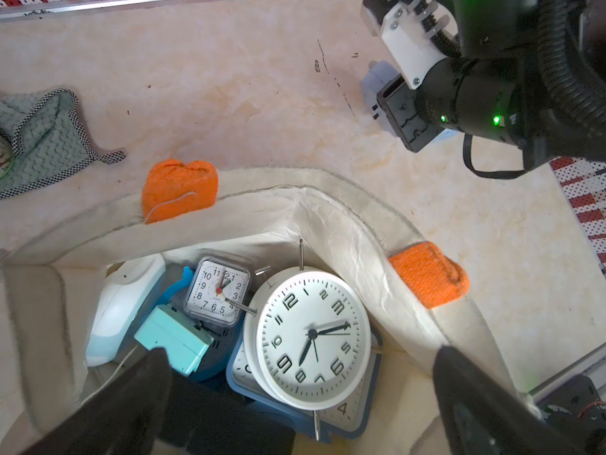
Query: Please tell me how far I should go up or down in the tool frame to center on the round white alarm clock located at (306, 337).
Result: Down: 11.6 cm.
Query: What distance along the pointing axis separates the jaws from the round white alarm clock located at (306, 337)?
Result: 10.5 cm.
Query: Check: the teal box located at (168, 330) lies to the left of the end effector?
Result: Yep.
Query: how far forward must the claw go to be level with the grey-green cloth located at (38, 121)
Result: 29.6 cm.
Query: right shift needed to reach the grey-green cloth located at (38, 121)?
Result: Nope.
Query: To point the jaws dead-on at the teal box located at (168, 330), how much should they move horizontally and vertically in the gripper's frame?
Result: Left: 12.3 cm; down: 12.2 cm.
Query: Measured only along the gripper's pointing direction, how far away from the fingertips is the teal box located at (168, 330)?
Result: 11.7 cm.
